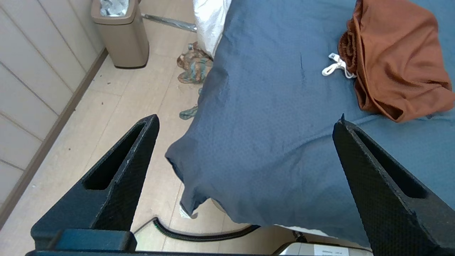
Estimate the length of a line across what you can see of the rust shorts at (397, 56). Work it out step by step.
Real size ≈ 19.9 cm
Opposite edges: (345, 69), (440, 46)
Size in pixels = √((440 − 345)² + (69 − 46)²) = 98 px
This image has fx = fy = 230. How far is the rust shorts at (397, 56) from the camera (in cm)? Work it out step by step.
Distance = focal length × real size ÷ size in pixels = 230 × 19.9 ÷ 98 = 46.7 cm
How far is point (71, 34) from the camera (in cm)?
85.9
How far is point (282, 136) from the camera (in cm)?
40.7
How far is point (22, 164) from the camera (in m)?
0.824
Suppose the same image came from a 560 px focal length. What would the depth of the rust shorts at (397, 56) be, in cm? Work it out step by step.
Distance = focal length × real size ÷ size in pixels = 560 × 19.9 ÷ 98 = 113.7 cm
